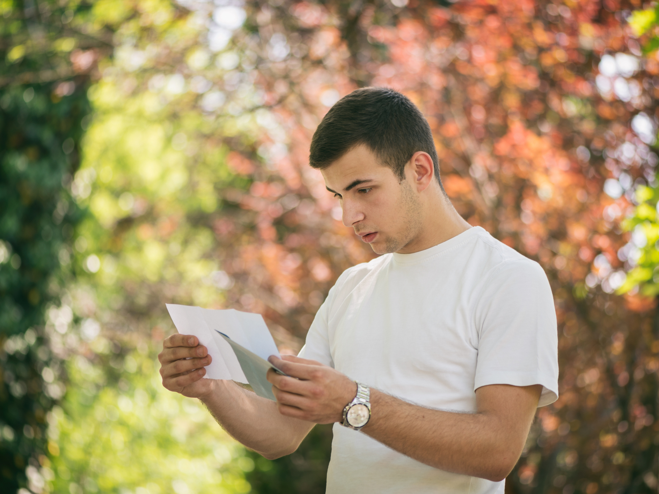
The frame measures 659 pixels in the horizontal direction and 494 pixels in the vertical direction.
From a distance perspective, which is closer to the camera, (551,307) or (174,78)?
(551,307)

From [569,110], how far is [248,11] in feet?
8.21

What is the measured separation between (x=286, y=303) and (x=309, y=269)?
1.57 feet

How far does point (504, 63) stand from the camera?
4.21m

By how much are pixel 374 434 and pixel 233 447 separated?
15.6 feet

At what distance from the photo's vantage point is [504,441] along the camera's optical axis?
149 centimetres

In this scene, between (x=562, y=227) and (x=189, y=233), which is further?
(x=189, y=233)

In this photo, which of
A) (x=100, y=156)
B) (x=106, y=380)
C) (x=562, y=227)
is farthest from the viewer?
(x=100, y=156)

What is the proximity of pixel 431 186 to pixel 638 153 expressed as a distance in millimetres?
2605

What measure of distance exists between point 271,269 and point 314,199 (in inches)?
30.9

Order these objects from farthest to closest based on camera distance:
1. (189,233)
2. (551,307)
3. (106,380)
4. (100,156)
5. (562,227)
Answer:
1. (100,156)
2. (189,233)
3. (106,380)
4. (562,227)
5. (551,307)

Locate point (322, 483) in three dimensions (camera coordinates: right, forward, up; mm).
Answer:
(-66, 5406, -2084)

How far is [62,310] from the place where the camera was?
5.60 m

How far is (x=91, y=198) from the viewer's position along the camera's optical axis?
27.6 feet

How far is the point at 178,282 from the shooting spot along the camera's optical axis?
779cm

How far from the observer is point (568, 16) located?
3837 millimetres

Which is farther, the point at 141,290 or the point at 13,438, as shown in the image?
the point at 141,290

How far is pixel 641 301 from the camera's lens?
150 inches

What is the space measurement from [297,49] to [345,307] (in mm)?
3087

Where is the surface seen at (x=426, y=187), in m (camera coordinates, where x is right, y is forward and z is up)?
(0.30, 1.90, 0.18)

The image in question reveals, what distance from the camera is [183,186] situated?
10.7 meters

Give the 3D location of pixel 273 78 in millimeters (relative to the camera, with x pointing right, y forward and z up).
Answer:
(-423, 4594, 1265)

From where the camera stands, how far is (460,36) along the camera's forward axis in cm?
436
